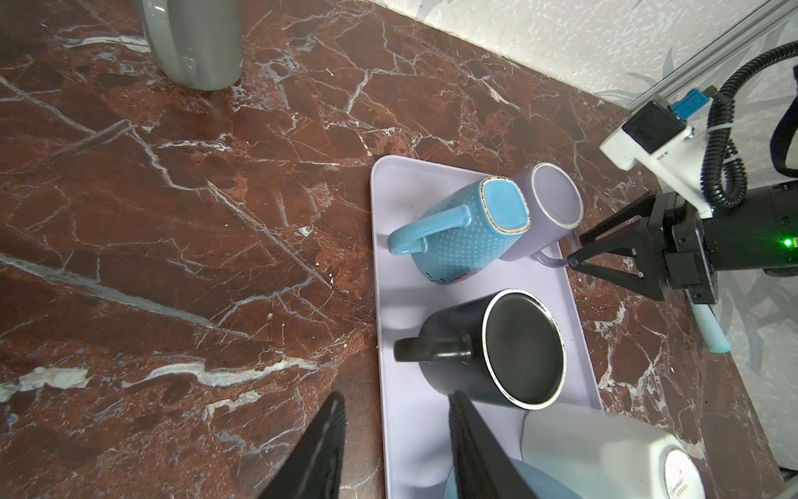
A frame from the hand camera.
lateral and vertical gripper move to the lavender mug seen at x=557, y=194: right: 17.6 cm, up: 0.1 cm
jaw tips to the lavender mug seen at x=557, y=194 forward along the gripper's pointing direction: 23.0 cm
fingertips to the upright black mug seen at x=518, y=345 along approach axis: 9.2 cm
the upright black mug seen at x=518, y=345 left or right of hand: right
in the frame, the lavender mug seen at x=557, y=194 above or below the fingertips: above
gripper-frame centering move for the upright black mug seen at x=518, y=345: right: 9.1 cm, down: 6.5 cm
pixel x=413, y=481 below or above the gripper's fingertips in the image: below
